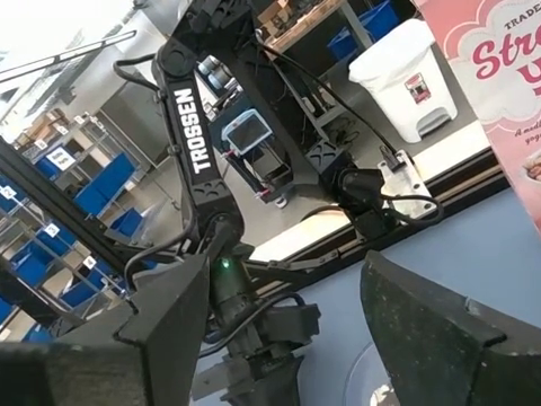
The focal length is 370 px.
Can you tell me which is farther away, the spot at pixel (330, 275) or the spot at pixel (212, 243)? The spot at pixel (330, 275).
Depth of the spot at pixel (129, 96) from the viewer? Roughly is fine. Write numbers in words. Four hundred ninety-four centimetres.
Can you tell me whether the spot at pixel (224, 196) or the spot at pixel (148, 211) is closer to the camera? The spot at pixel (224, 196).
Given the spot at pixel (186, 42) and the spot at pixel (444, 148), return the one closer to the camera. The spot at pixel (186, 42).
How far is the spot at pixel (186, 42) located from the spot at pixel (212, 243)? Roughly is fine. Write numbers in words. Twenty-two centimetres.
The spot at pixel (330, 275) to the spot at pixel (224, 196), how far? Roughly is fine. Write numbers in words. Twenty-four centimetres.
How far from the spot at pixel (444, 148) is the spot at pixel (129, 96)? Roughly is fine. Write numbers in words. Five hundred eight centimetres.
